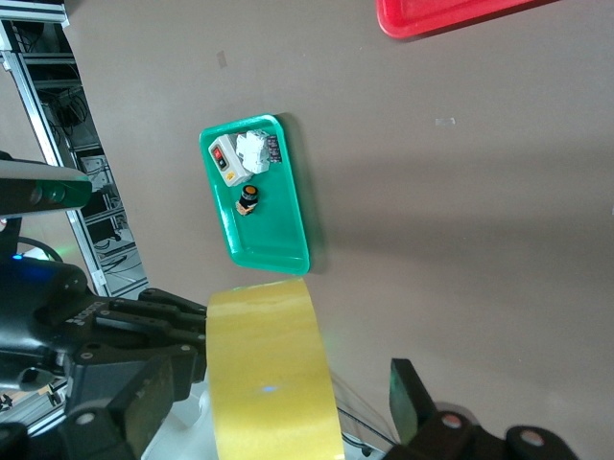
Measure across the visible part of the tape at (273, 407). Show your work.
True span ≈ 4.5 cm
Opposite edges: (210, 387), (327, 367)
Span in pixels = sqrt((327 - 210)^2 + (387 - 367)^2) = 119 px
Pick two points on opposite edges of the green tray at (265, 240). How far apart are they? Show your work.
True span ≈ 33.4 cm
Opposite edges: (237, 121), (272, 270)
Span in pixels = sqrt((272 - 237)^2 + (270 - 121)^2) = 153 px
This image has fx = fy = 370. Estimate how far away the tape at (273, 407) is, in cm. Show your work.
Depth = focal length * true span / span in pixels = 370 * 4.5 / 119 = 14.0 cm
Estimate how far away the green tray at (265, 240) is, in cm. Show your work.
Depth = focal length * true span / span in pixels = 370 * 33.4 / 153 = 80.8 cm
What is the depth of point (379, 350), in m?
0.77
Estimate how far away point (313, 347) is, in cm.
15.0
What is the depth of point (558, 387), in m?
0.56
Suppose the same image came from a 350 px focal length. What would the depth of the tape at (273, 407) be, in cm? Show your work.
Depth = focal length * true span / span in pixels = 350 * 4.5 / 119 = 13.2 cm
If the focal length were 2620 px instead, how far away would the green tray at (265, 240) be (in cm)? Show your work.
Depth = focal length * true span / span in pixels = 2620 * 33.4 / 153 = 571.9 cm
